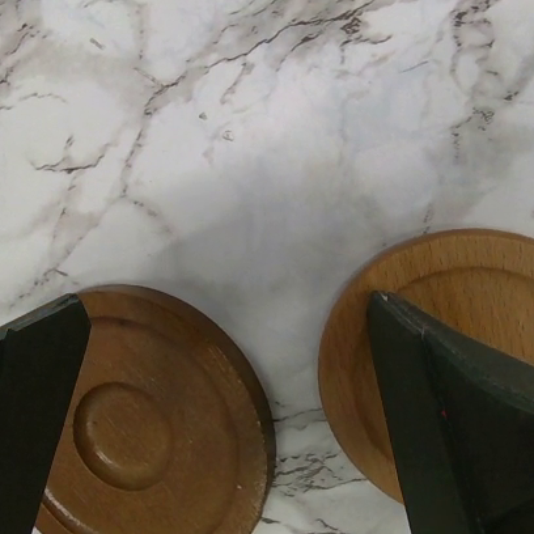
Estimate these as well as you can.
vertically in the picture, does the tan coaster seen at 488,313 go down or up to reach the dark brown coaster seen at 155,429?
Answer: down
Gripper stays still; the dark brown coaster seen at 155,429 moves. Left or right in the image to align?
Answer: right
The dark brown coaster seen at 155,429 doesn't move. Which way, right or left, does the tan coaster seen at 488,313 need to travel in the image to reach it?
Answer: left
